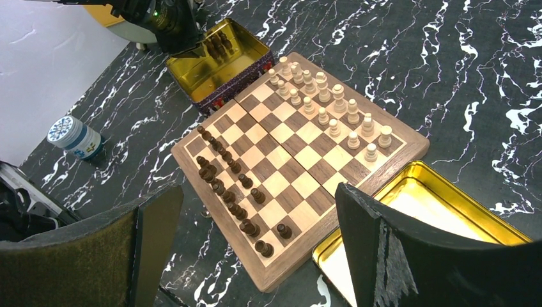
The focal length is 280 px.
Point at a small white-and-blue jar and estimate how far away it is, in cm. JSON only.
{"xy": [70, 135], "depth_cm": 52.7}
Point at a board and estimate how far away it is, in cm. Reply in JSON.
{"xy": [296, 161], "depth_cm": 39.6}
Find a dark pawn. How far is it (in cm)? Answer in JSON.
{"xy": [264, 247], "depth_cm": 32.2}
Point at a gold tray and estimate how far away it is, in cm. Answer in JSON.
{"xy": [418, 193], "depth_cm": 34.5}
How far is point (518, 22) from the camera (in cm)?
42.8
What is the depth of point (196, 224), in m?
0.425
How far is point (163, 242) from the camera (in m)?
0.123
